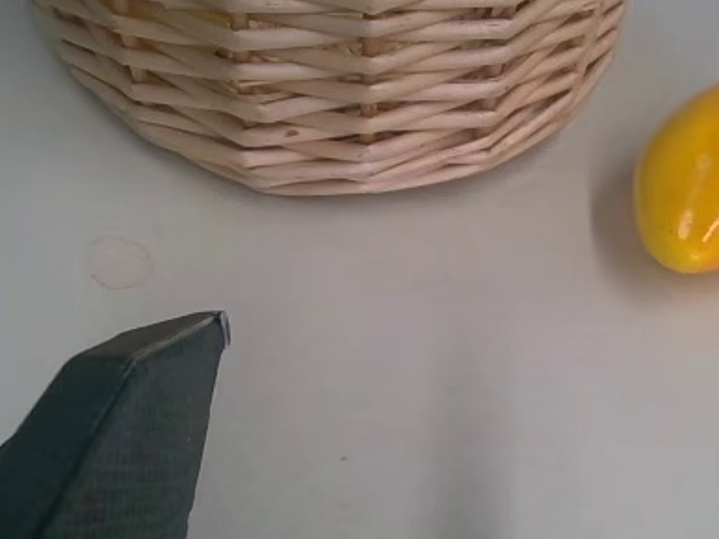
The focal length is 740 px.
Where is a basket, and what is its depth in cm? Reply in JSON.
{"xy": [335, 19], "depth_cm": 17.2}
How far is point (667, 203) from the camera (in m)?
0.210
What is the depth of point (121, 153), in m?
0.218
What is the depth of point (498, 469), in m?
0.180
